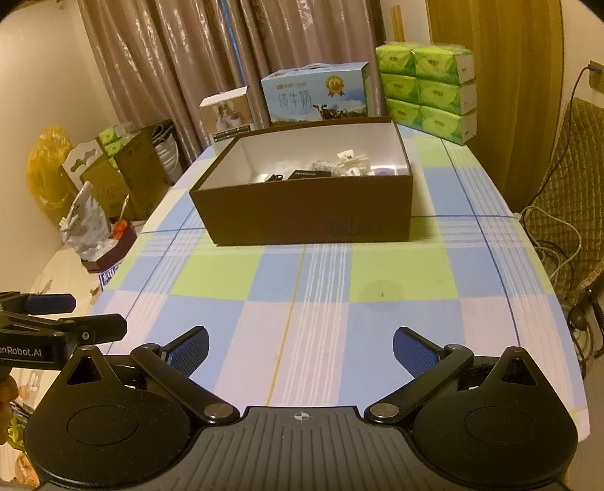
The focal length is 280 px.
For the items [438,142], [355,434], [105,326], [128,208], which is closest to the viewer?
[355,434]

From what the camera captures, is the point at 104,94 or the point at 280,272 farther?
the point at 104,94

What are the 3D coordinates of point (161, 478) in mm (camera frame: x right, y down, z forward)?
(-24, 38, 34)

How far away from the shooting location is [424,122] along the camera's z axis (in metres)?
0.660

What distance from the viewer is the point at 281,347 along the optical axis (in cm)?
34.0

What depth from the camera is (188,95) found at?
4.778 ft

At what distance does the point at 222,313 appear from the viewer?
1.302 feet

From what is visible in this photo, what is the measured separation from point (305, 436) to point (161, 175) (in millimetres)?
1726

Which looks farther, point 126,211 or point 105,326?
point 126,211

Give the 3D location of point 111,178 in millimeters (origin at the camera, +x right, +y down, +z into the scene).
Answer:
(-907, -396, 1086)

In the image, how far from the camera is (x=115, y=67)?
4.298 feet

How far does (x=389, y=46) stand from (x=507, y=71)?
0.393 m

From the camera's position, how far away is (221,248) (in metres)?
0.504

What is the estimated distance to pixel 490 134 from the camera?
70.6cm

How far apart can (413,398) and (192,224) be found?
1.945 ft

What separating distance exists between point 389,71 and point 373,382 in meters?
0.769

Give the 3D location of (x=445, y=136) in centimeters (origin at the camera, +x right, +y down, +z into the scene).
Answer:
(38.2, -33.0, 63.0)

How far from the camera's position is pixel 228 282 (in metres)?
0.440

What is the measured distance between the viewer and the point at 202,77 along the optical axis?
139.6 cm

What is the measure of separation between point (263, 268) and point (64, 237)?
113.3 cm

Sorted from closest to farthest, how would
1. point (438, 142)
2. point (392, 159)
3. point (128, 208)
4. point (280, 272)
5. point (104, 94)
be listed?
1. point (280, 272)
2. point (392, 159)
3. point (438, 142)
4. point (128, 208)
5. point (104, 94)

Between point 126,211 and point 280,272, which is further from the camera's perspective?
point 126,211

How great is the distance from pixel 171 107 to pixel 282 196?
1616 millimetres
